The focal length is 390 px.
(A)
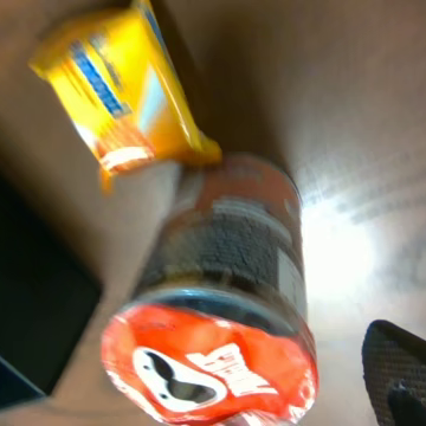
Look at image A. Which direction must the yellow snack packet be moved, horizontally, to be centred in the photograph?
Right

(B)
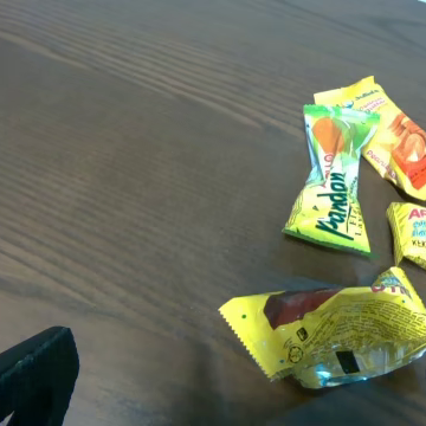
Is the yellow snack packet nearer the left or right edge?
Right

